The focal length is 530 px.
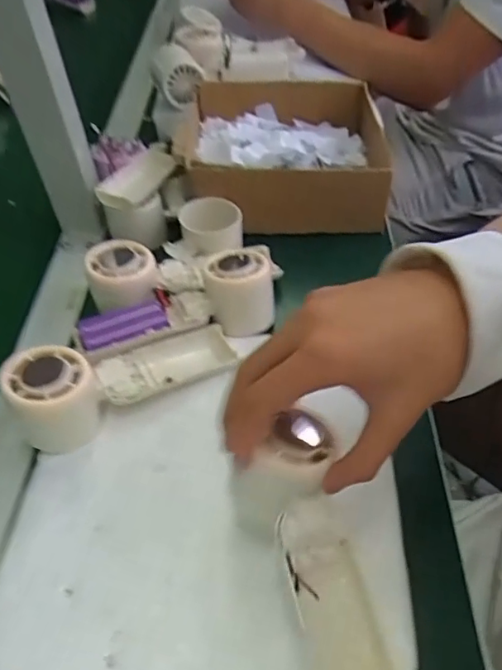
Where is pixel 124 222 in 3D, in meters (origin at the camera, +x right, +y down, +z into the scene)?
(-0.118, -0.103, 0.550)

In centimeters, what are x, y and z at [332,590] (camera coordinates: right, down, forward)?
(4.4, 13.9, 27.1)

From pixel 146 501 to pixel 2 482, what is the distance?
0.341 ft

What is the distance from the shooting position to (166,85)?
68.1cm

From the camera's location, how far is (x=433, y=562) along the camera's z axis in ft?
1.158

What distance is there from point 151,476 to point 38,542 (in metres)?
0.079

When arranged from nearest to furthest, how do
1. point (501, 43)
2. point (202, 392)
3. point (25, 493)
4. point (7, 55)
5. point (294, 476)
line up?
point (294, 476) → point (25, 493) → point (202, 392) → point (7, 55) → point (501, 43)

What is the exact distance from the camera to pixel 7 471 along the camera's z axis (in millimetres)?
382

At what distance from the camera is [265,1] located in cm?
82.3

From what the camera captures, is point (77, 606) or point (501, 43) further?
point (501, 43)

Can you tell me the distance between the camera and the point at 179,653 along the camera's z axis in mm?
286

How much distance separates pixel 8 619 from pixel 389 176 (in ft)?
1.543

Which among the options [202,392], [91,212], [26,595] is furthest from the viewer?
[91,212]

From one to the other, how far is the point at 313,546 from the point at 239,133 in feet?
1.590

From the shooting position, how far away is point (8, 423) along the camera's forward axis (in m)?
0.402

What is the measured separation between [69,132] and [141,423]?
281 mm

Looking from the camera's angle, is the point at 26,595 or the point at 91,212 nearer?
the point at 26,595

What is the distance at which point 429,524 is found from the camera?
363mm

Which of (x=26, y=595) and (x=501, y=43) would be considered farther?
(x=501, y=43)

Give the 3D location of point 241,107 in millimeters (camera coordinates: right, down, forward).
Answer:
(-6, -265, 688)

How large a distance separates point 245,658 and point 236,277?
27.6cm

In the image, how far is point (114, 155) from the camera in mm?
591

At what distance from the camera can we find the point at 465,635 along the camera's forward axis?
327 millimetres
